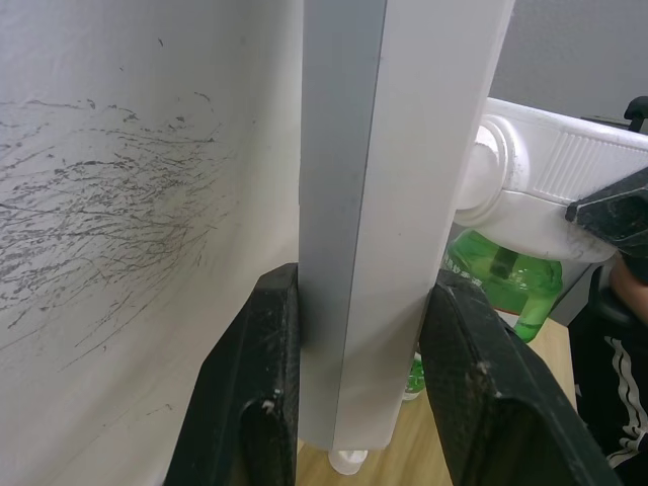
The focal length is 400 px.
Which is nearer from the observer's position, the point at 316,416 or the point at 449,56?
the point at 449,56

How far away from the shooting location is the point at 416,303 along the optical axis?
80 millimetres

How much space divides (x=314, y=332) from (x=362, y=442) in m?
0.045

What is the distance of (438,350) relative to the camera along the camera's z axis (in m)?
0.076

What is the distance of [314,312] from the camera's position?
0.271ft

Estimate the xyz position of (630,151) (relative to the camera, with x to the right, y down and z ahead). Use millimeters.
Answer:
(82, -24, 106)

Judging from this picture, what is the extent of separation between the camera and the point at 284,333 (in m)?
0.068

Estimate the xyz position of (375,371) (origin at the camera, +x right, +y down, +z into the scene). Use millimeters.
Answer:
(11, 30, 92)

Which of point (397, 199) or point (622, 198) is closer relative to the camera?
point (397, 199)

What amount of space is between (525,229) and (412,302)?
0.062 m

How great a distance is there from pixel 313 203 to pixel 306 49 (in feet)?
0.085

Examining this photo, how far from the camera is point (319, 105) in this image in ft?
0.218

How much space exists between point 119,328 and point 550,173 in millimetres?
146

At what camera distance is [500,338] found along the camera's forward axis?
0.066 meters

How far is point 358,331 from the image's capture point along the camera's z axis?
0.084 m

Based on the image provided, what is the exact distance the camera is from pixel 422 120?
0.065m

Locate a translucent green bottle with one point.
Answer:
[503,275]
